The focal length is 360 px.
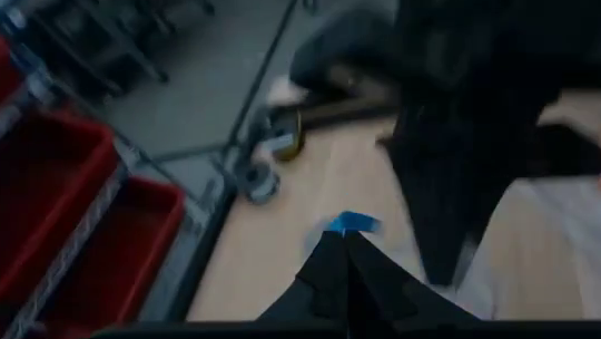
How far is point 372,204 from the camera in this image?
0.48m

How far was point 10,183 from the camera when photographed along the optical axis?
1.12 metres

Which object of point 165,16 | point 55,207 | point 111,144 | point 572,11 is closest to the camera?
point 572,11

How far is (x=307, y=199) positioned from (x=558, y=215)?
0.32 metres

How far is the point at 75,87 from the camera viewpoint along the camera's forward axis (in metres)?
3.27

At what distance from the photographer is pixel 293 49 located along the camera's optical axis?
2.38 meters

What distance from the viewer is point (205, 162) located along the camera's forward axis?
207.7cm

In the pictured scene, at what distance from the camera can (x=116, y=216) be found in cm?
140.5

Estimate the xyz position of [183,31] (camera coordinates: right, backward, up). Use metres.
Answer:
(-1.201, -3.795, 1.408)

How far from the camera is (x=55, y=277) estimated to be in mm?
1012

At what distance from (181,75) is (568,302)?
315.8cm

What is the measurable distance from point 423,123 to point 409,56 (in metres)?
0.04

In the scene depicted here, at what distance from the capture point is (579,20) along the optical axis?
13.3cm

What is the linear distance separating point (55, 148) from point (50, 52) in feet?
7.77

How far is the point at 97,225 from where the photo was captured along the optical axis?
3.740 ft

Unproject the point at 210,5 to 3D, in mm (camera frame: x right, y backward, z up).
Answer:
(-902, -3741, 1660)

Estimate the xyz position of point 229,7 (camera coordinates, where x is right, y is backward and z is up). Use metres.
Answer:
(-0.678, -3.561, 1.561)

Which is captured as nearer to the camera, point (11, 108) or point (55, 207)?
point (11, 108)

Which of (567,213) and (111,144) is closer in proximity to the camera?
(567,213)

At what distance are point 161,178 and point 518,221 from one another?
4.144ft

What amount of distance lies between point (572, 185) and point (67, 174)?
4.371ft

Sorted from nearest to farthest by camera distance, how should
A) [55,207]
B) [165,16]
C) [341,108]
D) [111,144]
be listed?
1. [341,108]
2. [55,207]
3. [111,144]
4. [165,16]

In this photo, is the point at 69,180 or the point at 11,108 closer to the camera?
the point at 11,108
